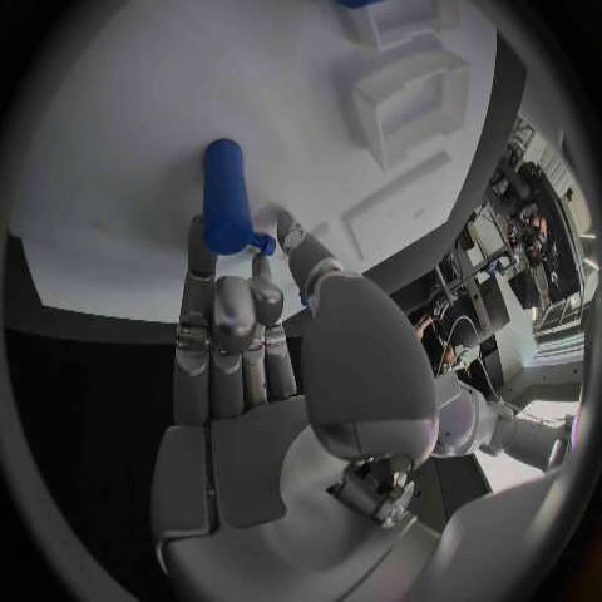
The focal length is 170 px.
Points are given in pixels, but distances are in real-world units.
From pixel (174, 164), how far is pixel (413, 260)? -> 43.8 cm.
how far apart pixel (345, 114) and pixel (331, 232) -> 9.4 cm.
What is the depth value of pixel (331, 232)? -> 15.7 cm.
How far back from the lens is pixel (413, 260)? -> 33.9 cm.
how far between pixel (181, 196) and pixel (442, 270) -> 160.6 cm.
